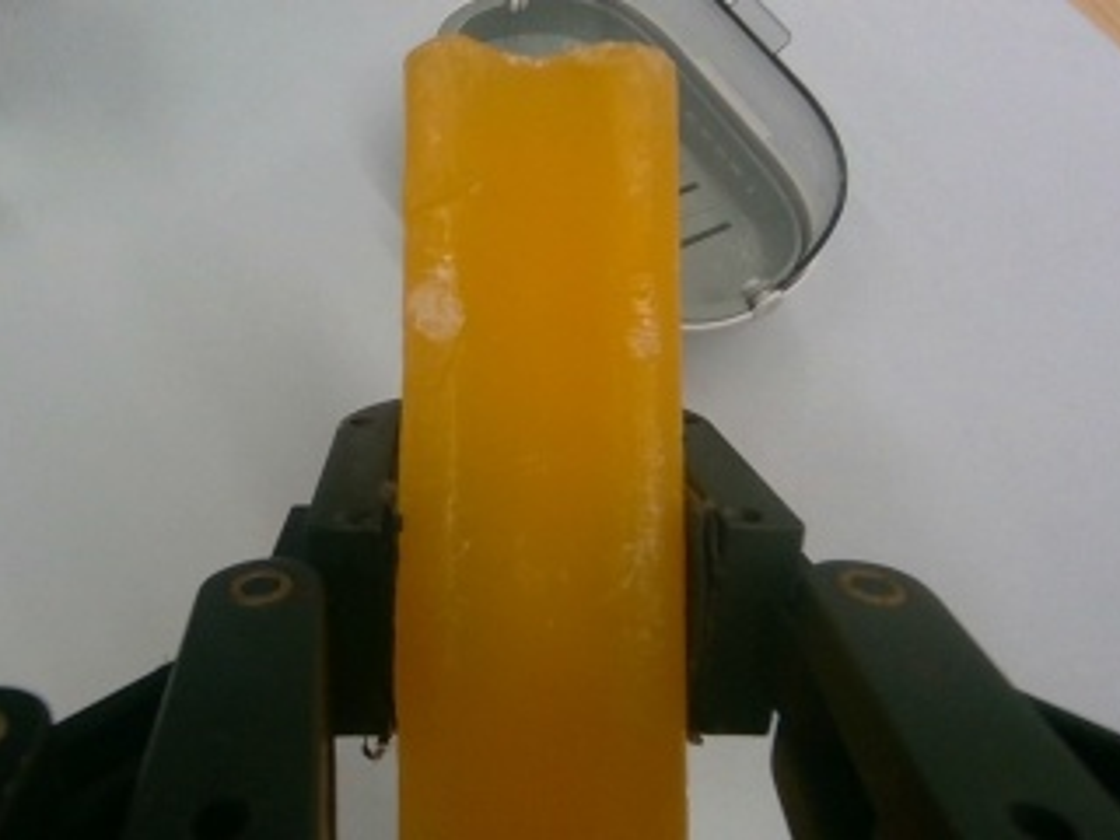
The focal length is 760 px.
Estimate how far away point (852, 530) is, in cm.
23.0
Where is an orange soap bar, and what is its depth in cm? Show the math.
Position in the image: (540, 663)
Edge pixels: (400, 439), (680, 439)
Apparent size = 680 − 400 = 280 px
True size ≈ 3.0 cm
Depth = focal length × true size ÷ apparent size = 760 × 3.0 ÷ 280 = 8.1 cm
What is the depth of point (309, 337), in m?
0.249
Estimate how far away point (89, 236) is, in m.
0.261
